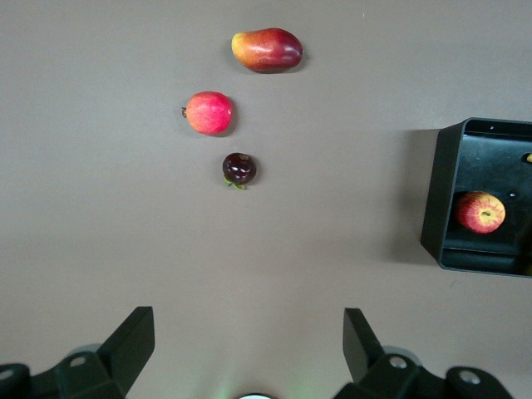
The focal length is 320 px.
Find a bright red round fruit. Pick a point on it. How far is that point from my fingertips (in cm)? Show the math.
Where the fingertips would meet: at (248, 324), depth: about 16.4 cm
Bright red round fruit: at (209, 112), depth: about 53.8 cm
Forward = object depth - fingertip depth = 53.8 - 16.4 = 37.4 cm
Right of the fingertips: about -8.9 cm
Down from the fingertips: about -21.3 cm
Distance = sqrt(forward^2 + right^2 + down^2) = sqrt(37.4^2 + (-8.9)^2 + (-21.3)^2) = 44.0 cm
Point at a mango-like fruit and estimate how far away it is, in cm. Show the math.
Pixel: (267, 50)
Opposite edges: (234, 56), (301, 46)
Span in pixels = sqrt((301 - 234)^2 + (56 - 46)^2) = 68 px
Real span: about 11.5 cm
Depth = focal length * real span / span in pixels = 320 * 11.5 / 68 = 54.1 cm
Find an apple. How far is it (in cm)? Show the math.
Pixel: (480, 212)
Opposite edges: (471, 230), (489, 194)
Span in pixels = sqrt((489 - 471)^2 + (230 - 194)^2) = 40 px
Real span: about 6.6 cm
Depth = focal length * real span / span in pixels = 320 * 6.6 / 40 = 52.8 cm
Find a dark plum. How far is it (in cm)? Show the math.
Pixel: (239, 169)
Opposite edges: (239, 153), (239, 189)
Span in pixels = 189 - 153 = 36 px
Real span: about 6.5 cm
Depth = focal length * real span / span in pixels = 320 * 6.5 / 36 = 57.8 cm
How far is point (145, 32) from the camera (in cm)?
59.0
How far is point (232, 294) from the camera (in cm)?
66.2
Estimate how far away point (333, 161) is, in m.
0.605
